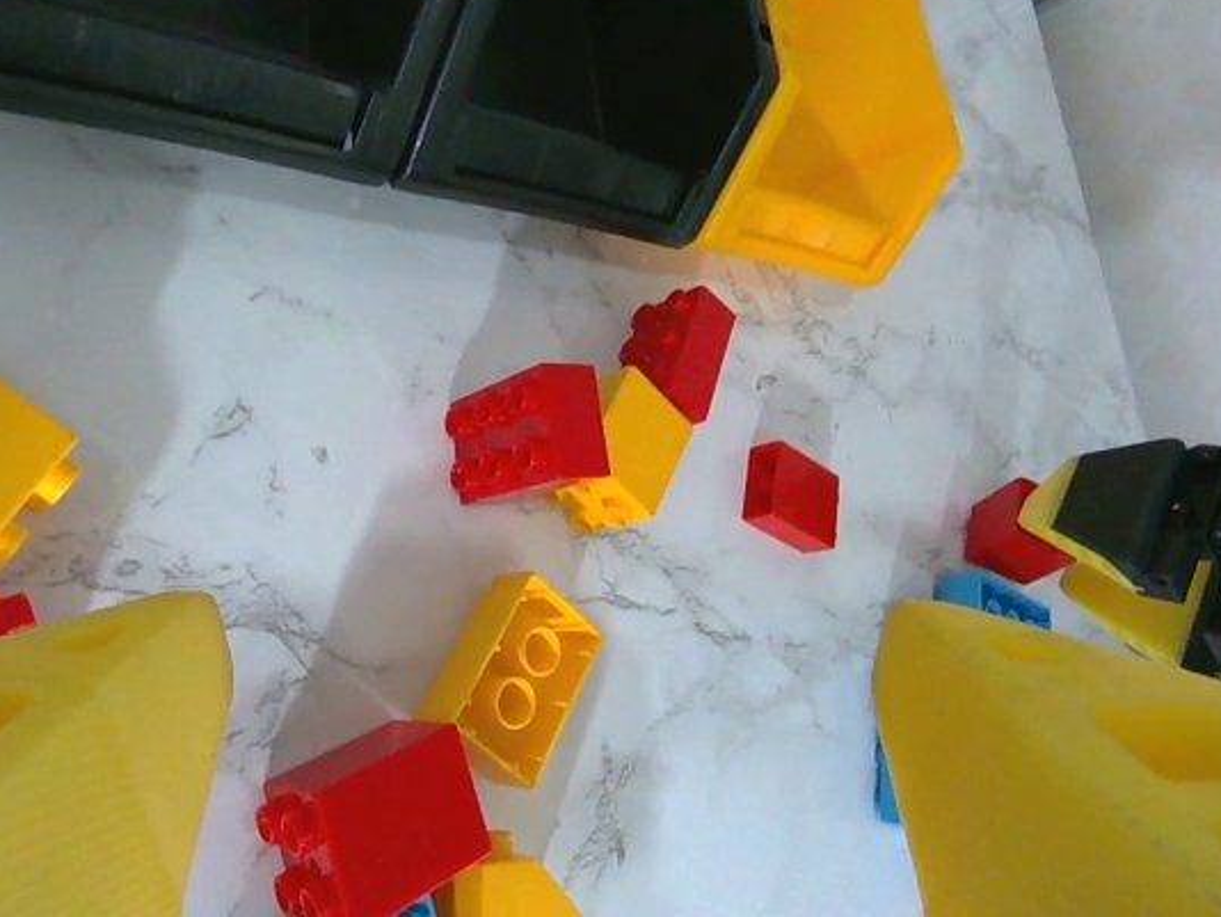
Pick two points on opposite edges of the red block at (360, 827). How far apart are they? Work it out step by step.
Actual size ≈ 4.5 cm
Edge pixels: (284, 850), (477, 794)
Size in pixels = √((477 - 284)² + (850 - 794)²) = 201 px
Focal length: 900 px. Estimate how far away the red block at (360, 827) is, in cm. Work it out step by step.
Depth = focal length × actual size / size in pixels = 900 × 4.5 / 201 = 20.1 cm
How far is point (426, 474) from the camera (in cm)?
26.5
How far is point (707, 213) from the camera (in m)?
0.316
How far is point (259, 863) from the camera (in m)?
0.209
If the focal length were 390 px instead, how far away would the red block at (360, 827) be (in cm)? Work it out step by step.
Depth = focal length × actual size / size in pixels = 390 × 4.5 / 201 = 8.7 cm
